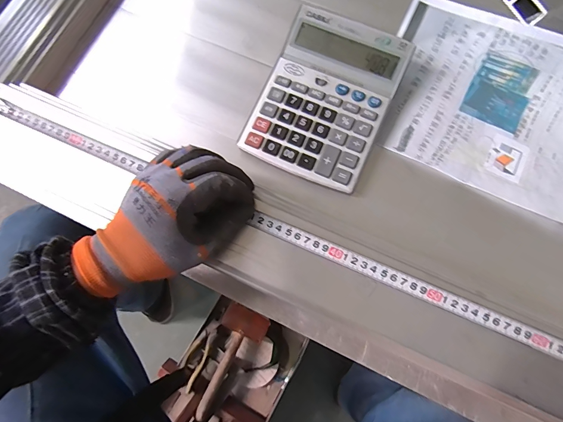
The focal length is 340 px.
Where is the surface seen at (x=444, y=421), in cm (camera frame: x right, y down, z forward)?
(20.1, 25.9, 41.3)

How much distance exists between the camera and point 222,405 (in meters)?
0.749

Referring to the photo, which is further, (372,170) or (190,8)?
(190,8)

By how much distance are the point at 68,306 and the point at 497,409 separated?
443 millimetres

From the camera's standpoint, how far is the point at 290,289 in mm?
338

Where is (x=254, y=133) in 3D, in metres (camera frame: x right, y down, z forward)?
(-0.030, -0.090, 0.394)

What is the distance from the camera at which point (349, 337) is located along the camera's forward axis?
39.4 centimetres

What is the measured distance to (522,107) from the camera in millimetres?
408

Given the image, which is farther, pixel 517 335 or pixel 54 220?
pixel 54 220

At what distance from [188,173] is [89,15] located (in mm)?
314

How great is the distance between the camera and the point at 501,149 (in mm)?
398

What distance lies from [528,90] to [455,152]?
12.0cm

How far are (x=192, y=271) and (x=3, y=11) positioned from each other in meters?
0.394

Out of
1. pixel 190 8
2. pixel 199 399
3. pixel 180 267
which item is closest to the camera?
pixel 180 267

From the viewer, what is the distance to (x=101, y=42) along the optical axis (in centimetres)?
47.2

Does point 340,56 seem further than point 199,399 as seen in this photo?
No

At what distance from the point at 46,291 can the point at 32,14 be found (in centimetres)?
37.7

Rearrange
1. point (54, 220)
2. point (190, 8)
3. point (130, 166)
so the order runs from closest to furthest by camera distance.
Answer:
point (130, 166)
point (54, 220)
point (190, 8)

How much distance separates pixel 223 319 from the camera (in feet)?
2.619

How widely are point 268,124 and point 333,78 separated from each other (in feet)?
0.314

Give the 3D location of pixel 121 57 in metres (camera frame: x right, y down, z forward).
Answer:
(-0.231, -0.222, 0.499)

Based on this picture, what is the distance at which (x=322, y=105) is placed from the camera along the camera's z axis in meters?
0.396

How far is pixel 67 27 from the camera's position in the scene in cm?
43.0
